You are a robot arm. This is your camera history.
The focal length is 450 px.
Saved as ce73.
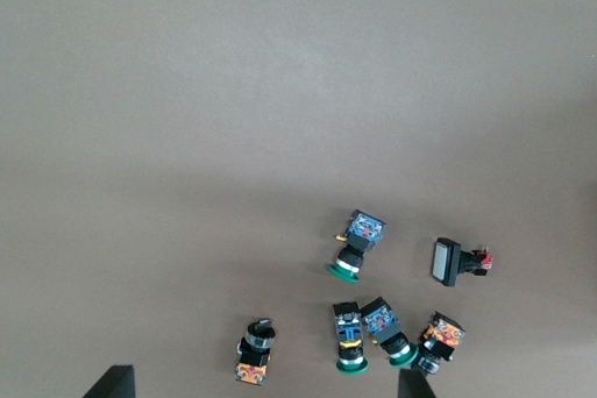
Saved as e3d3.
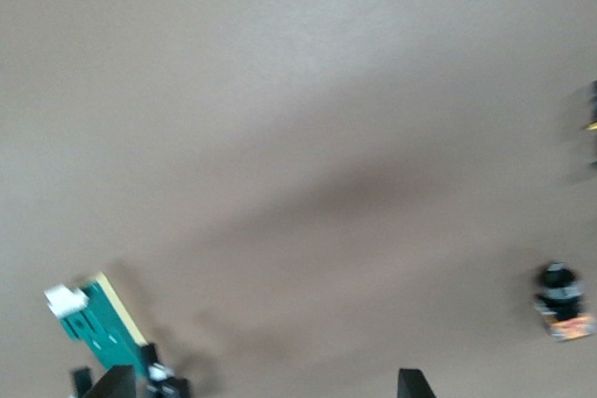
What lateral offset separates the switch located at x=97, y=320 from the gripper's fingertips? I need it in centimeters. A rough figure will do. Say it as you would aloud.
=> Twenty centimetres left
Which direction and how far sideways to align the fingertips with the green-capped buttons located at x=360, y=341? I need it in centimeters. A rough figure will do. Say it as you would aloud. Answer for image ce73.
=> Eight centimetres right
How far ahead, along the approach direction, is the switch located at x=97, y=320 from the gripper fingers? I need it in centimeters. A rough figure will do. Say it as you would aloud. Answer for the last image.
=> Twenty-nine centimetres
